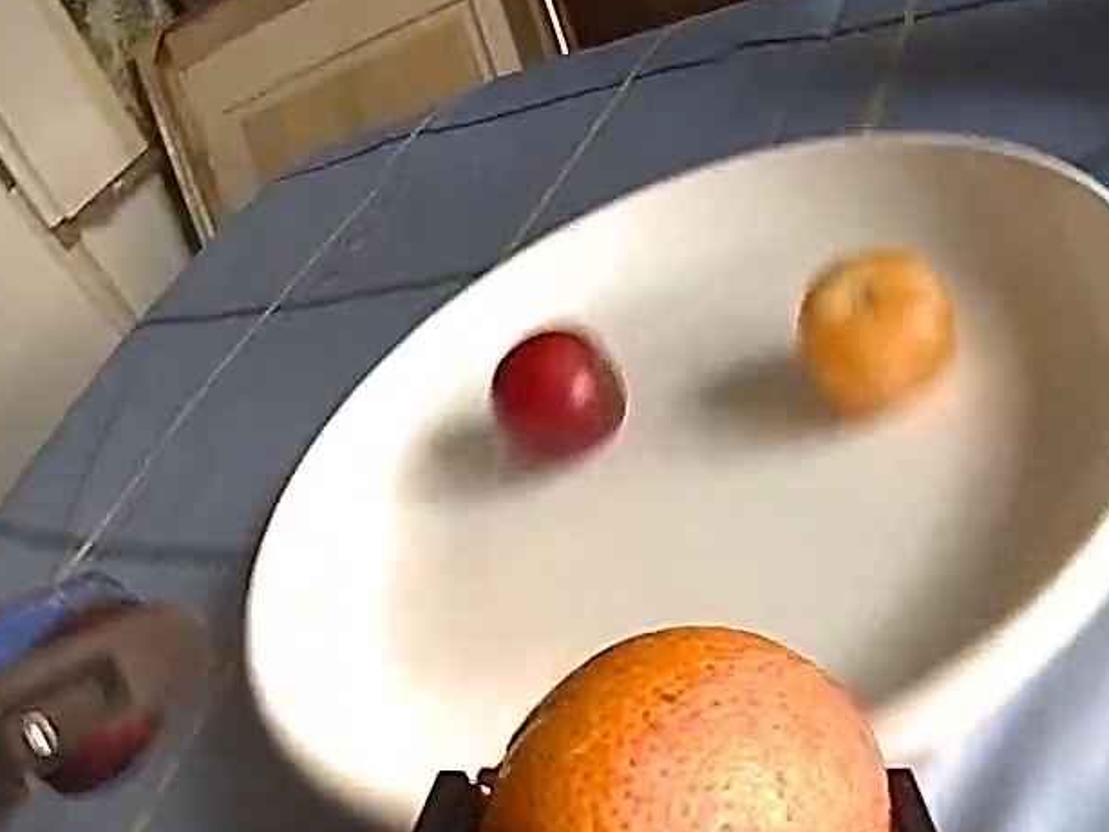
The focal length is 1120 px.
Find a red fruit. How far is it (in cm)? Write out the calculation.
Location: (556, 393)
Edge pixels: (531, 335), (581, 453)
Apparent size = sqrt((581 - 531)^2 + (453 - 335)^2) = 128 px
Real size: about 3.7 cm
Distance = focal length * real size / apparent size = 1120 * 3.7 / 128 = 32.4 cm
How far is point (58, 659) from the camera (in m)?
0.170
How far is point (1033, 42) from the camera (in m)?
0.420
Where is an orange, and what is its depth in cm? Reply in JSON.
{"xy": [686, 825], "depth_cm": 9.6}
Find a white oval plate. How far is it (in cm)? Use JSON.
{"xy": [927, 548], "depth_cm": 25.2}
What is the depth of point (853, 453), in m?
0.285
